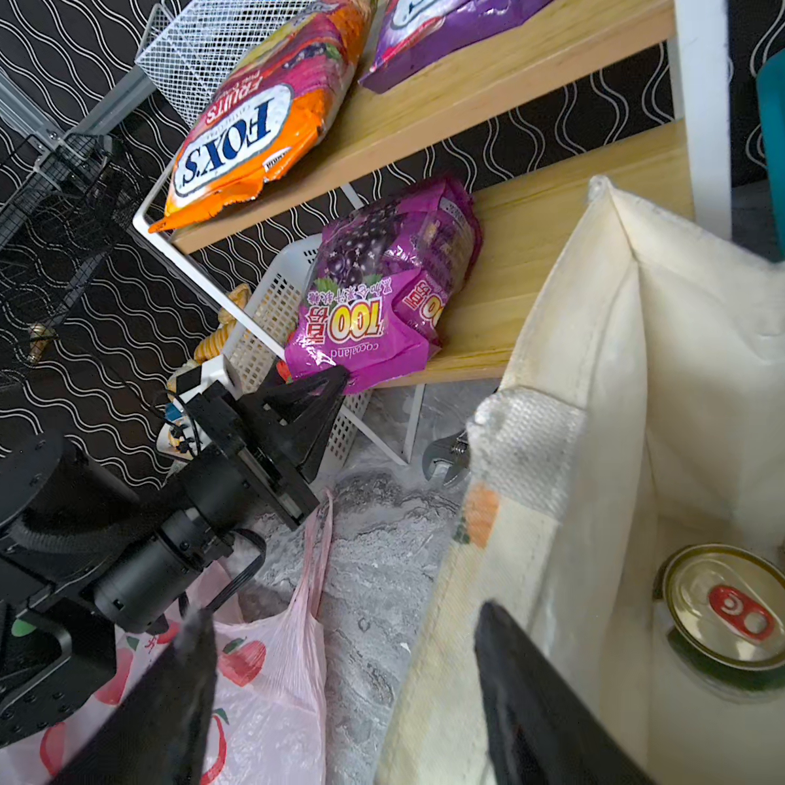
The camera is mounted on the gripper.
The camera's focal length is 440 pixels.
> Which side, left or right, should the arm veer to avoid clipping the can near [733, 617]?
Left.
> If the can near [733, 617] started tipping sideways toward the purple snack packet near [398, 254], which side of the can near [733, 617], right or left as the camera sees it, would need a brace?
Left.
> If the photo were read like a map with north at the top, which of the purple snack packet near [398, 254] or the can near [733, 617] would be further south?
The can.
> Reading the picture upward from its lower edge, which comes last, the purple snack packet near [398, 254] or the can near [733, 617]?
The purple snack packet.
